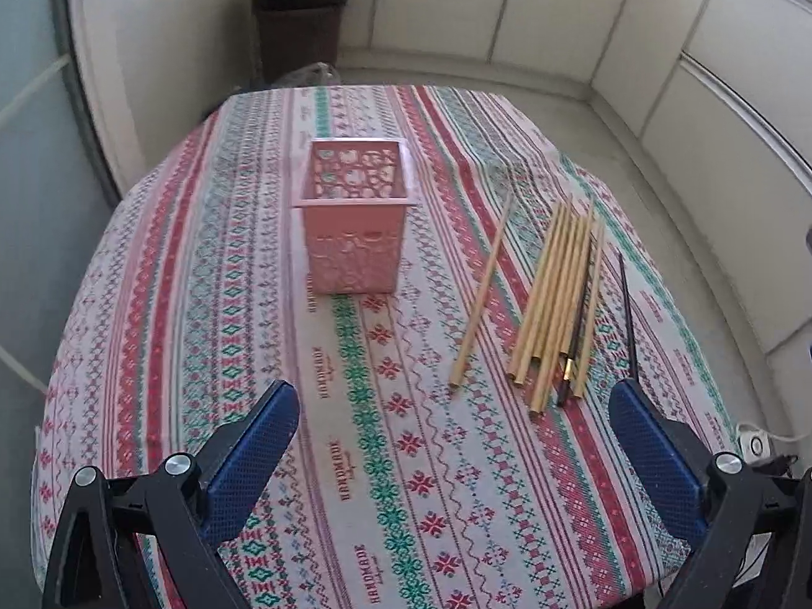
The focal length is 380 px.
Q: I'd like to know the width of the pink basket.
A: 2.6 inches.
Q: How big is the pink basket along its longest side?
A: 4.7 inches.
